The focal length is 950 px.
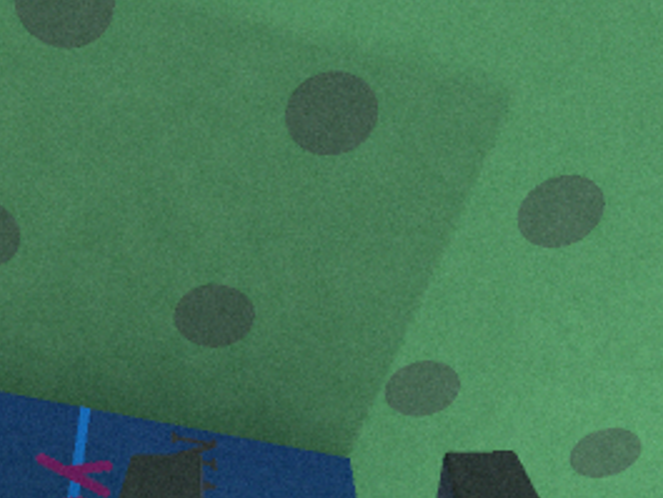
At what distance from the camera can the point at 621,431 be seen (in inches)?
7.32

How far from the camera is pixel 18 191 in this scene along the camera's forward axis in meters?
0.142

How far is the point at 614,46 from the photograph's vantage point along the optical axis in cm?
14.1

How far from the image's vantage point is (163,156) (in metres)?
0.142

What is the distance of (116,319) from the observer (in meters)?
0.158

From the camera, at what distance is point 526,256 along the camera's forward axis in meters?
0.160

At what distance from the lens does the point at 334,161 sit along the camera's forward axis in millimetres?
146
